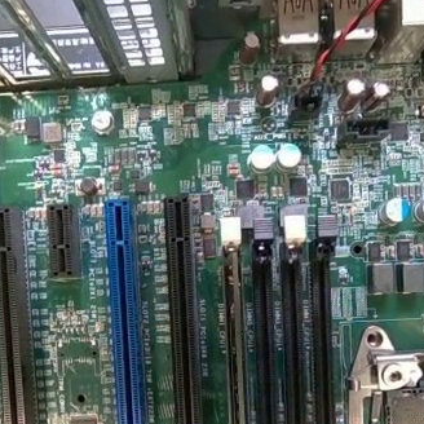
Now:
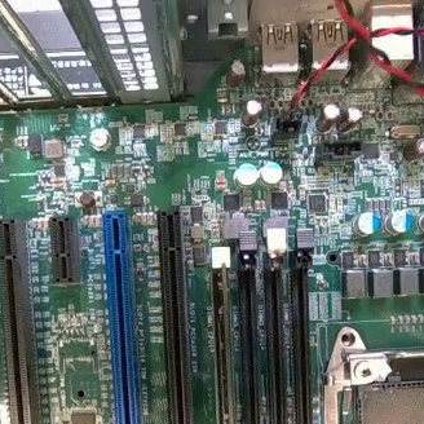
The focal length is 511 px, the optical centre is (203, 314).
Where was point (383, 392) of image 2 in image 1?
[414, 398]
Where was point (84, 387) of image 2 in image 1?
[85, 391]
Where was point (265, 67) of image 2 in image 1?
[282, 39]
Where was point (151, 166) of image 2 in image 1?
[158, 150]
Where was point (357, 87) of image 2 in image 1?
[384, 61]
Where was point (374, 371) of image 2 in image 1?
[404, 375]
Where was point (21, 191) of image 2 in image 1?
[18, 179]
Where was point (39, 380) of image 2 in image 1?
[36, 383]
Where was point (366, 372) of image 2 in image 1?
[395, 376]
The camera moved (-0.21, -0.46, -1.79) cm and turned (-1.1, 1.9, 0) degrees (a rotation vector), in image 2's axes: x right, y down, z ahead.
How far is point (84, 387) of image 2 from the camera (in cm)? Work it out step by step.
Same point in image 1: (85, 391)
Lens distortion: small
Without the rotation = (85, 391) rotated by (1.1, -1.9, 0) degrees = (67, 382)
Shift in x = 67 - 84 = -17 px
Pixels from centre = 67 - 203 = -136 px
Depth = (focal length * move right - pixels from centre * move ahead) / shift = (511 * (-0.21) - (-136) * (-1.79)) / (-17) = (-107.31 - 243.44) / (-17) = -350.75 / (-17) = 20.6 cm
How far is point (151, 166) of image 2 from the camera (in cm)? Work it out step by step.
Same point in image 1: (158, 150)
Lens distortion: small
Without the rotation = (158, 150) rotated by (1.1, -1.9, 0) degrees = (141, 139)
Shift in y = 139 - 166 = -27 px
Pixels from centre = 139 - 314 = -175 px
Depth = (focal length * move down - pixels from centre * move ahead) / shift = (511 * (-0.46) - (-175) * (-1.79)) / (-27) = (-235.06 - 313.25) / (-27) = -548.31 / (-27) = 20.3 cm
